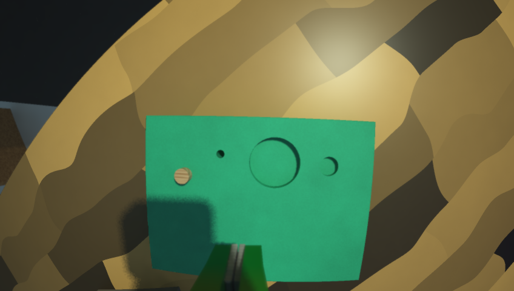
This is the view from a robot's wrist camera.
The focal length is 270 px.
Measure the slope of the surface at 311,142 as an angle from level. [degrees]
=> 0
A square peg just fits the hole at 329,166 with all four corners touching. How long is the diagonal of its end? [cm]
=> 1.1
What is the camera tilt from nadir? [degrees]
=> 4
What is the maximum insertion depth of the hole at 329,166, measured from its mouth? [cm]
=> 0.4
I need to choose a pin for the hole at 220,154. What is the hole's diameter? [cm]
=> 0.5
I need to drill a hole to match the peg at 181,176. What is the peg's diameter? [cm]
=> 0.9
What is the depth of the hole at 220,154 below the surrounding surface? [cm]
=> 0.9
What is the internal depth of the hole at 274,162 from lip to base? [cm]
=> 0.5
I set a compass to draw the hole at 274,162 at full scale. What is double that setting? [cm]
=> 2.8
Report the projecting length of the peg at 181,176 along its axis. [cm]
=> 0.6
